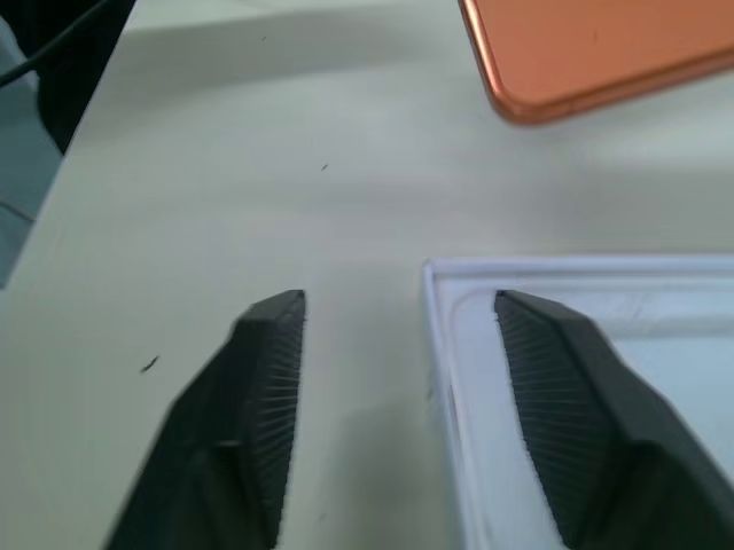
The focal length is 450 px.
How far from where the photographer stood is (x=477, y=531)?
4.33 inches

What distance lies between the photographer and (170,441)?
63 mm

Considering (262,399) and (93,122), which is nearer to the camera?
(262,399)

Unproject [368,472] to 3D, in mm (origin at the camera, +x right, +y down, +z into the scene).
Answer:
(2, 51, 115)

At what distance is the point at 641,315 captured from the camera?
6.03 inches

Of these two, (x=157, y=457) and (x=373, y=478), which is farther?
(x=373, y=478)

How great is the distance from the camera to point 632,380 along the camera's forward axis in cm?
6.5

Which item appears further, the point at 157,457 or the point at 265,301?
the point at 265,301

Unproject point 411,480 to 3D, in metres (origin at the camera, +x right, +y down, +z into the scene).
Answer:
(0.013, 0.053, 0.116)

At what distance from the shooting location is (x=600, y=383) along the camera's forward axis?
64 mm

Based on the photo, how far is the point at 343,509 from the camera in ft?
0.349

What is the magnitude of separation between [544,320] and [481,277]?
8.1cm

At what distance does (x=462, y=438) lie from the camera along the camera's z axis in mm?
125

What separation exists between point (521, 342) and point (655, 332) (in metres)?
0.090

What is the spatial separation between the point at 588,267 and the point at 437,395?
7.7cm

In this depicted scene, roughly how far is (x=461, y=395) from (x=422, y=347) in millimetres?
18

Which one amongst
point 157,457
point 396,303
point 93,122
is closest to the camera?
point 157,457

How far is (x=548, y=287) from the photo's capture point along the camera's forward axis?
6.19 inches

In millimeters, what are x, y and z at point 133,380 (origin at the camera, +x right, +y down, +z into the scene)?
(-68, 32, 135)

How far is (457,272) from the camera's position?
15.9cm

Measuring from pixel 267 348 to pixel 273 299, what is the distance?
2.5 cm

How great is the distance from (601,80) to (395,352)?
9.5cm

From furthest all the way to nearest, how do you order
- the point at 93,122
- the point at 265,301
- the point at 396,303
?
the point at 93,122 → the point at 396,303 → the point at 265,301
